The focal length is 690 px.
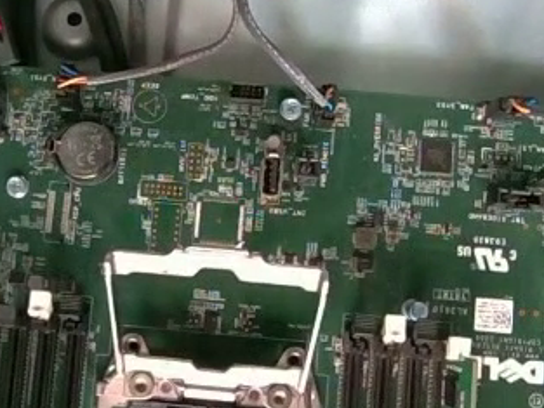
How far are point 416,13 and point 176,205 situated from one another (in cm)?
11.9

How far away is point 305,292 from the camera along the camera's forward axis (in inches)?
9.40

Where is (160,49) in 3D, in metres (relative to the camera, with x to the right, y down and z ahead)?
(-0.043, -0.060, 0.266)

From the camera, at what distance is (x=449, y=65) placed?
10.57 inches

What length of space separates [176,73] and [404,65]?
8.6 cm

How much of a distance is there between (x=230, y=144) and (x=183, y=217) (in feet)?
0.101

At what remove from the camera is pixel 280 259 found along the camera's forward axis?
238mm

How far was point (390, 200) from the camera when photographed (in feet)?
0.806

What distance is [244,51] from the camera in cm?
26.5

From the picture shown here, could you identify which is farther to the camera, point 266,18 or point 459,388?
point 266,18

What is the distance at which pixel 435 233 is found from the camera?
245mm

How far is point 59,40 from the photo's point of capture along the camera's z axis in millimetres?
262

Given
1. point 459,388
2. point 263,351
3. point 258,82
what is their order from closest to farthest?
point 459,388, point 263,351, point 258,82

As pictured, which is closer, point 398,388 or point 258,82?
point 398,388

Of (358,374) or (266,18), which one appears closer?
(358,374)

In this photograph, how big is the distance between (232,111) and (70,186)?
6.3 centimetres

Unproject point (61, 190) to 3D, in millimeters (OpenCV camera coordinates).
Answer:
(-75, -5, 240)

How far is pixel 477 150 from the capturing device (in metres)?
0.250

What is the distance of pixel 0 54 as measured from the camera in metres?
0.234

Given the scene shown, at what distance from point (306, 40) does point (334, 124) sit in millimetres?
40

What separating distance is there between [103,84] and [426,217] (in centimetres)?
12.4

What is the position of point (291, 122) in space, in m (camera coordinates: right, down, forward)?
(0.006, -0.029, 0.247)

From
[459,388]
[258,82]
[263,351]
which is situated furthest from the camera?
[258,82]
